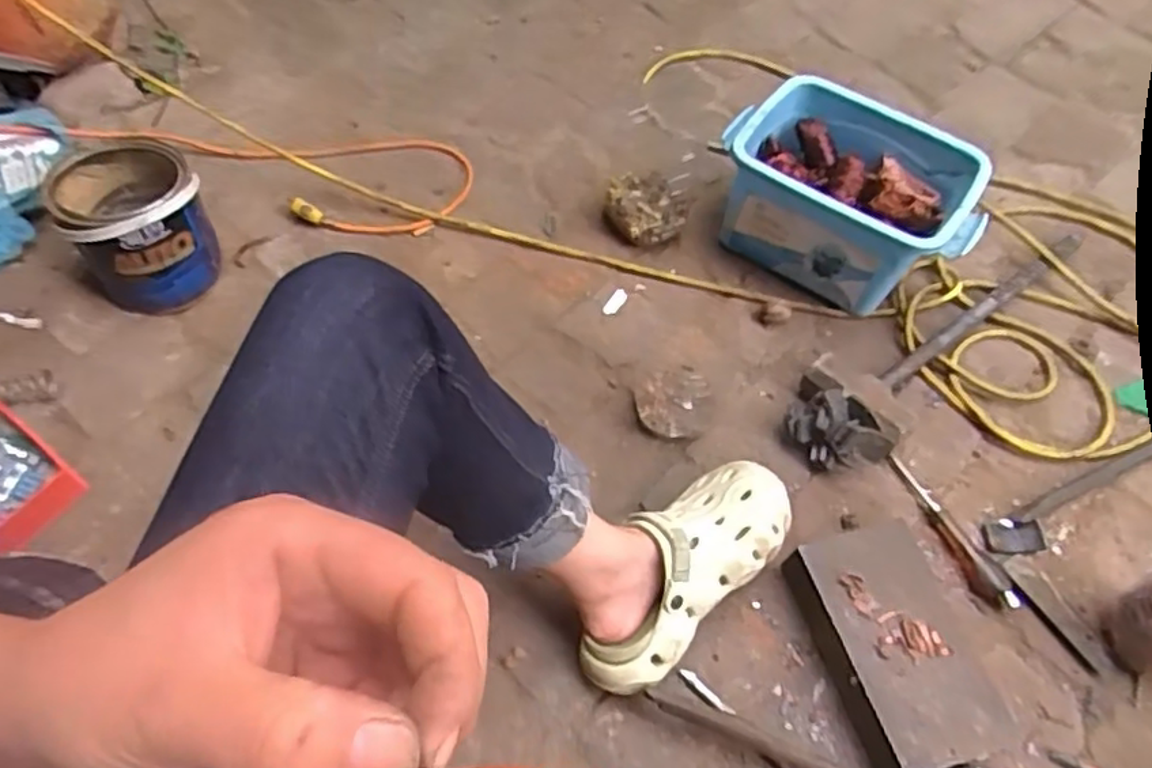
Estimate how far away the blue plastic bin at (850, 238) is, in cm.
92.8
